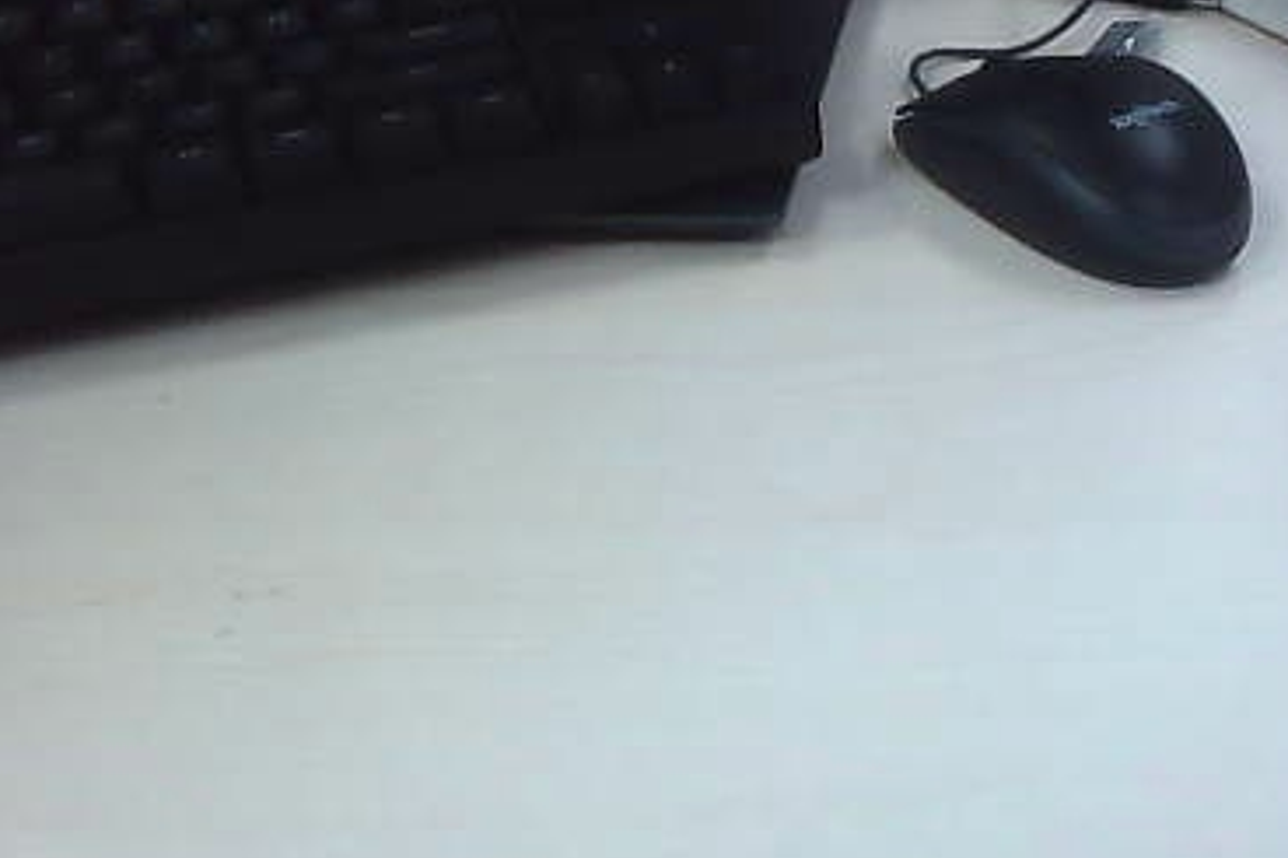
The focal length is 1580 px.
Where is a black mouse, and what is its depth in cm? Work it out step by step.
Location: (1104, 159)
Endpoints: (925, 171), (1244, 171)
Apparent size = 1244 - 925 = 319 px
True size ≈ 8.5 cm
Distance from the camera = focal length * true size / apparent size = 1580 * 8.5 / 319 = 42.1 cm
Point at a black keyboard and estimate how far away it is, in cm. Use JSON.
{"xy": [78, 138], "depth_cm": 38.3}
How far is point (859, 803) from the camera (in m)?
0.268
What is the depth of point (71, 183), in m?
0.368
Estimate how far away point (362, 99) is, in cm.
39.5
